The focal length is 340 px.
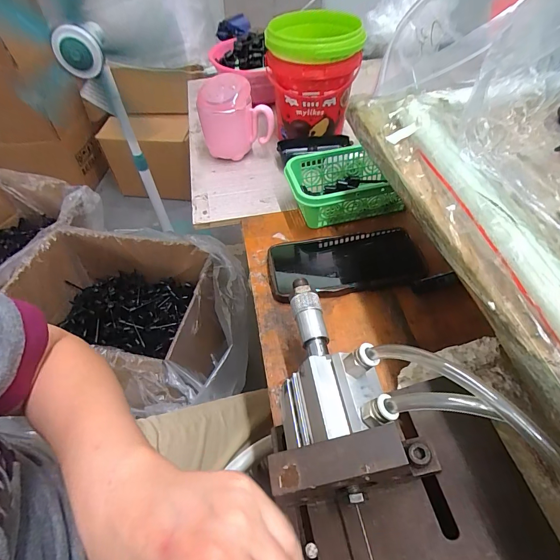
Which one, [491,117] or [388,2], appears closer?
[491,117]

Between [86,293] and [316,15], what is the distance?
0.848 metres

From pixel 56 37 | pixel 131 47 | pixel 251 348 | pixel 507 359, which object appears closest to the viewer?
pixel 507 359

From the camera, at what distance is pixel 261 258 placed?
1.318 feet

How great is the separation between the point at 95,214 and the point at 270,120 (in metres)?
0.752

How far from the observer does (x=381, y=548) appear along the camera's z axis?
0.199 metres

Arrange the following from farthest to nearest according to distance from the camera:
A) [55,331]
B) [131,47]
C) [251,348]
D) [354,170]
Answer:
[131,47]
[251,348]
[354,170]
[55,331]

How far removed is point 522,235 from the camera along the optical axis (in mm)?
188

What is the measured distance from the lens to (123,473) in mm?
180

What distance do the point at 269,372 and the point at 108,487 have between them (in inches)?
6.27

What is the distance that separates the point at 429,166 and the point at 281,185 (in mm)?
264

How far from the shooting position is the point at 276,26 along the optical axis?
483 millimetres

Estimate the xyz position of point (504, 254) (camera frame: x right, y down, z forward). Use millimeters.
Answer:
(123, -14, 187)

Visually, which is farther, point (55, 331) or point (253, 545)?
point (55, 331)

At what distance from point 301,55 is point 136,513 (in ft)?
1.606

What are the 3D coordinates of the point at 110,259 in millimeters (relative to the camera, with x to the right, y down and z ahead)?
(-458, -56, 910)

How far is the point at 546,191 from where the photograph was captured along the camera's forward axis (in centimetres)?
23.4

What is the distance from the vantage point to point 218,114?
18.88 inches

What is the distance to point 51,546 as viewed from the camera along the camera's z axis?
26.6 centimetres

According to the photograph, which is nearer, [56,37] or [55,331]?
[55,331]

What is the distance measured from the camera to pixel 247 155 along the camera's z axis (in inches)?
21.32

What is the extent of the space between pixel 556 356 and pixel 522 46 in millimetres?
201

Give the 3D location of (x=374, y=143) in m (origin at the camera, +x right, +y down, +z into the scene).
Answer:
(0.084, -0.122, 0.303)
